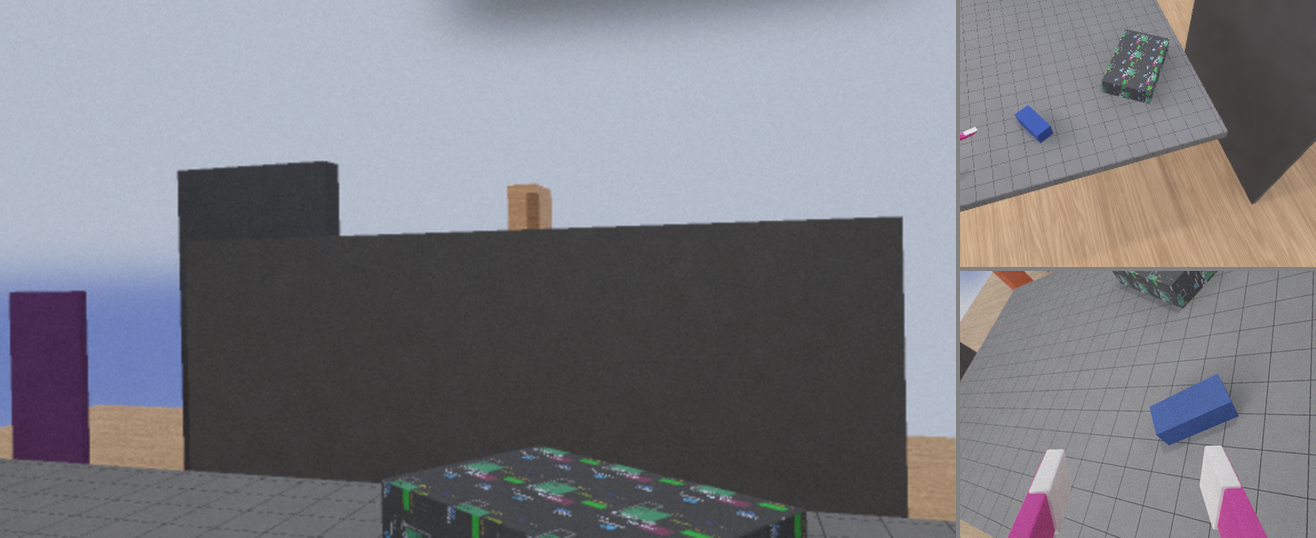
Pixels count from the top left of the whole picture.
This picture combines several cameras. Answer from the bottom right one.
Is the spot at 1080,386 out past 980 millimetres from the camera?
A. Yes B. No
B.
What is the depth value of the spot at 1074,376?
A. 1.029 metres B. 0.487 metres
B.
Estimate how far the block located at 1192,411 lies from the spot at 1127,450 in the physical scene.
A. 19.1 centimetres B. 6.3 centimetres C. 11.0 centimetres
C.
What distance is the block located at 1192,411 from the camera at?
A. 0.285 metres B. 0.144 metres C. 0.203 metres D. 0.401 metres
A.
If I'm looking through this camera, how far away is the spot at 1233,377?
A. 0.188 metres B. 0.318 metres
B.
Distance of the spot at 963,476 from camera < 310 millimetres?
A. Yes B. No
B.
